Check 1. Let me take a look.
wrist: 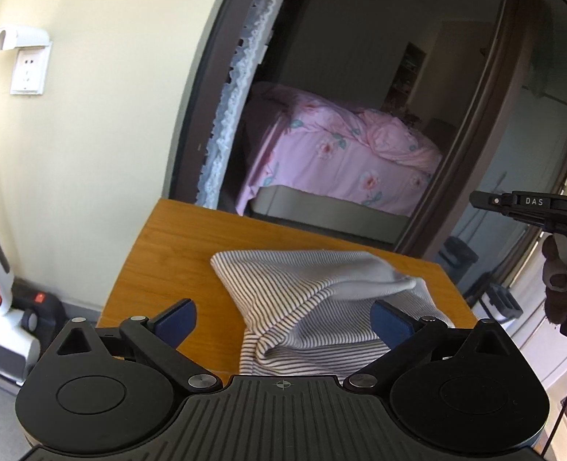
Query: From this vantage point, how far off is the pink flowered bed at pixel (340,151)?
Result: 122.9 centimetres
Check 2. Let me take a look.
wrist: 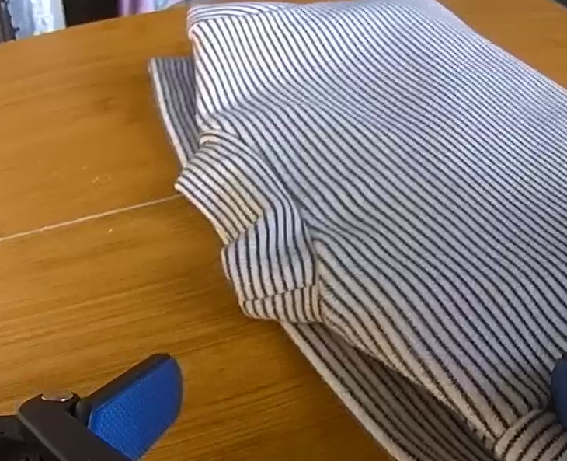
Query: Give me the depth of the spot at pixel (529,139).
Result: 23.9 centimetres
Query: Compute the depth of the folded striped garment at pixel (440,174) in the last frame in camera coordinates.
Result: 21.9 centimetres
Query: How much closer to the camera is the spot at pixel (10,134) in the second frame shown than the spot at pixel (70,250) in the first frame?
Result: 20.7 centimetres
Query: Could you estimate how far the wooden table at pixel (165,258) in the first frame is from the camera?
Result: 29.4 centimetres
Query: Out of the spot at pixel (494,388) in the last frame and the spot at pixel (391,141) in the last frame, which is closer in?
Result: the spot at pixel (494,388) in the last frame
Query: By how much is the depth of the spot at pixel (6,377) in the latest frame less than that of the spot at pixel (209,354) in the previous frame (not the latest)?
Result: 3.0 centimetres
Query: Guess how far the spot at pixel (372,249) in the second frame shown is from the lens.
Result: 18.8 centimetres
